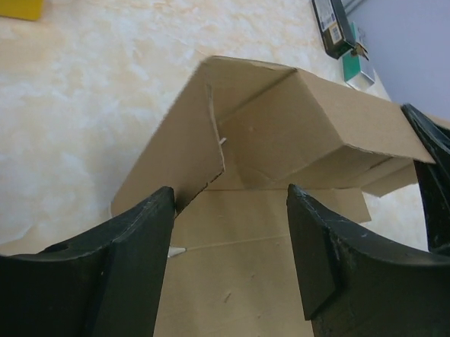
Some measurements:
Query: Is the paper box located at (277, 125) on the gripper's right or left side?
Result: Right
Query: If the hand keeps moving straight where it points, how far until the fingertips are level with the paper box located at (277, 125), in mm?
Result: 47 mm
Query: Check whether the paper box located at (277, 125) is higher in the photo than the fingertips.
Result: Yes
